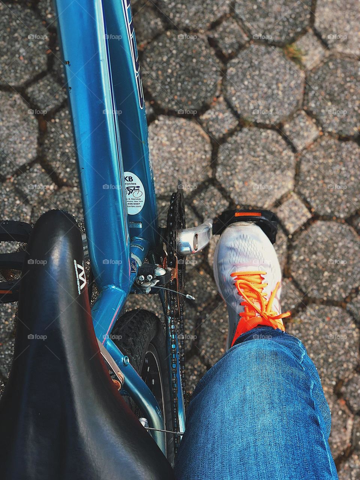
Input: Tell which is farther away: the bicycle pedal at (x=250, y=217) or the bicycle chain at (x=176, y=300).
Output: It would be the bicycle pedal.
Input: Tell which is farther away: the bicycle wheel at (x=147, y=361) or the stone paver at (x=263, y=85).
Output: It would be the stone paver.
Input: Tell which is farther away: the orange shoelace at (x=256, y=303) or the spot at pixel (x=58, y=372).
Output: It would be the orange shoelace at (x=256, y=303).
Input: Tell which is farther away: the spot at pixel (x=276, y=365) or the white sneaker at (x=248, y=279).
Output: It would be the white sneaker at (x=248, y=279).
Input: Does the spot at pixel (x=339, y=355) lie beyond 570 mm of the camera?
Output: yes
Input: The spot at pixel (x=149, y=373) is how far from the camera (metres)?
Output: Around 0.847 m.
